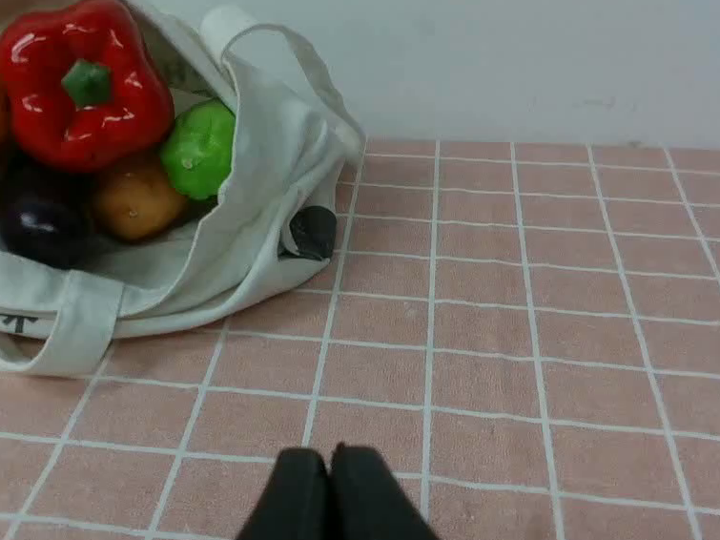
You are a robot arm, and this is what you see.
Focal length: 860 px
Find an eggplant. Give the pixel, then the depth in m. <41, 215>, 0.386 meters
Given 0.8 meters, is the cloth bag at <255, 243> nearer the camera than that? Yes.
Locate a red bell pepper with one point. <81, 111>
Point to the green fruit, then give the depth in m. <200, 149>, 0.424 meters
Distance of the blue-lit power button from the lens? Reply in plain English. I can't find the blue-lit power button in this picture.
